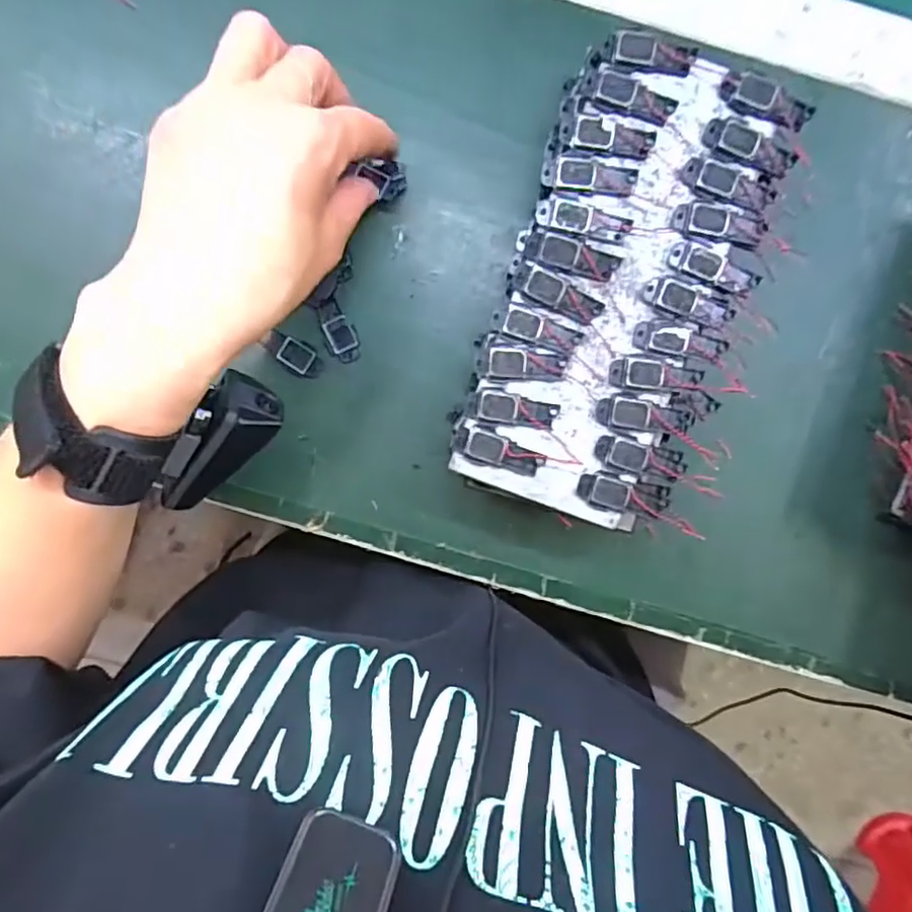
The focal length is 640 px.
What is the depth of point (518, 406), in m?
0.277
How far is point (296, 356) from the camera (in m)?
0.333
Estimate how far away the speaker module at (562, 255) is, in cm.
27.4
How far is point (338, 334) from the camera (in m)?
0.332
